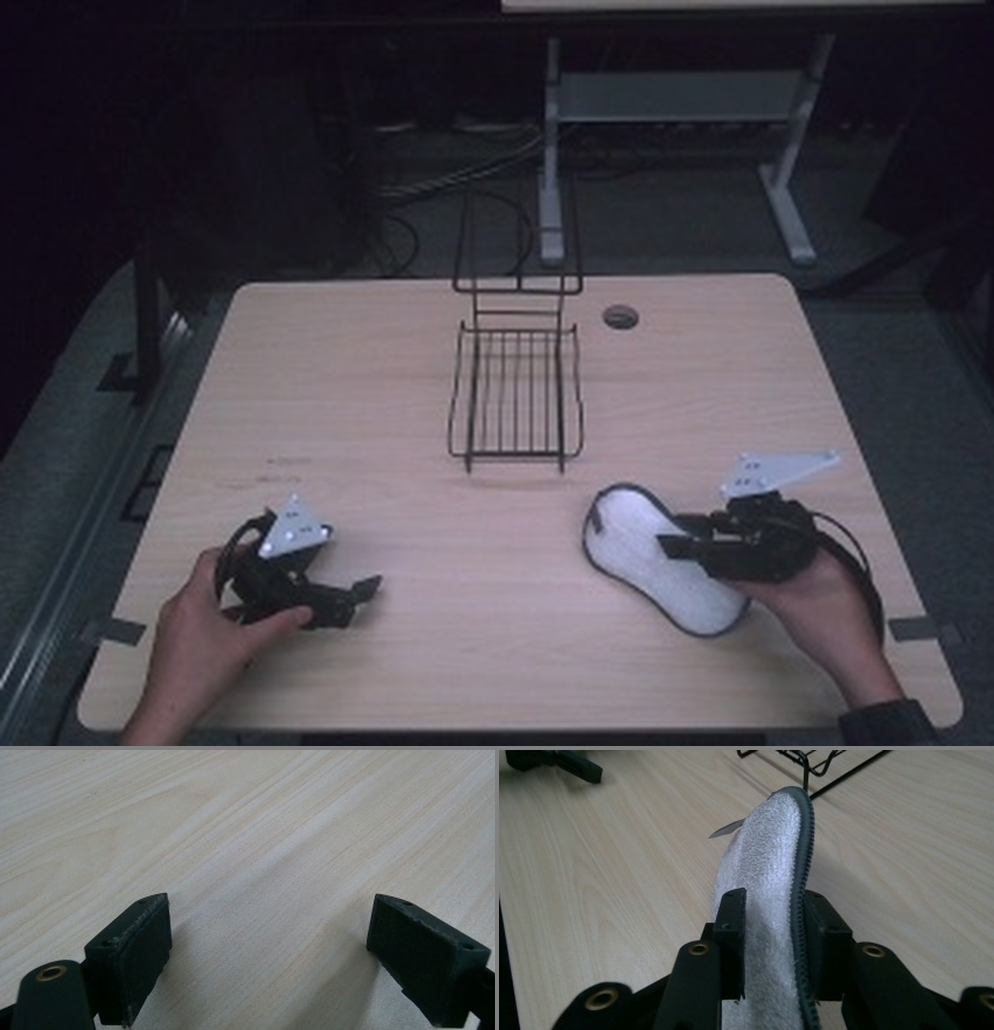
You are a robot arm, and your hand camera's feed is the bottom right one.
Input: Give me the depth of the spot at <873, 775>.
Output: 237 millimetres.
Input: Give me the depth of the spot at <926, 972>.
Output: 145 millimetres.
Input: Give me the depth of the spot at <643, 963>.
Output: 173 millimetres.
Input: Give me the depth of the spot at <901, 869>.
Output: 181 millimetres.
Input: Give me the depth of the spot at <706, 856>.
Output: 214 millimetres.
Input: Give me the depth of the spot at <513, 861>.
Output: 248 millimetres.
